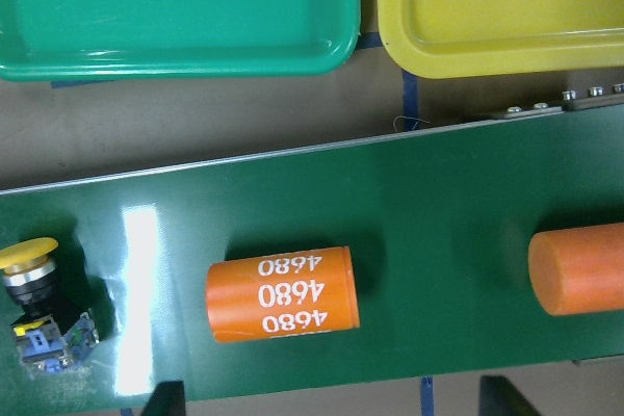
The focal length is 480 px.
Which direction, left or right, would the yellow-capped button @ (19,257) need to go to end up on the other side of the cylinder @ (299,292) as seen by the camera?
a. left
b. right
-> b
If you extend the line from the cylinder @ (299,292) through the yellow-capped button @ (19,257) beyond the yellow-capped button @ (19,257), does it keep heading right or left horizontally?
a. right
b. left
-> b
